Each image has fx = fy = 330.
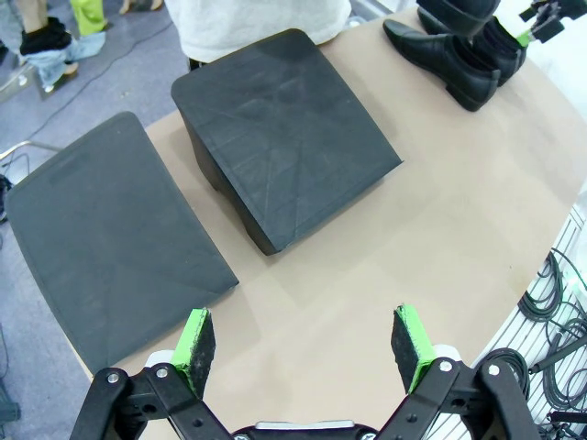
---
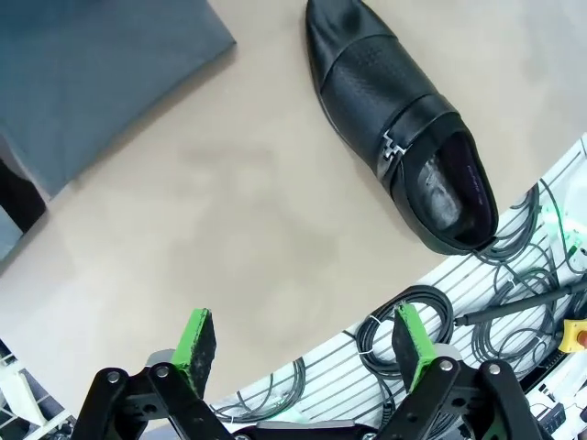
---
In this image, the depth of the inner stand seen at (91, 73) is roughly 0.21 meters.
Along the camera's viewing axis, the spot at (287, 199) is 0.32 meters out.
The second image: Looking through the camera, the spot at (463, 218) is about 0.26 meters away.
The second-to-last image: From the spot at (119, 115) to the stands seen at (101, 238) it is 0.15 meters.
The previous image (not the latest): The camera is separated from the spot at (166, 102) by 1.53 meters.
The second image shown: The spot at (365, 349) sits 0.51 meters from the camera.
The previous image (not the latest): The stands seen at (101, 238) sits 0.33 meters from the camera.
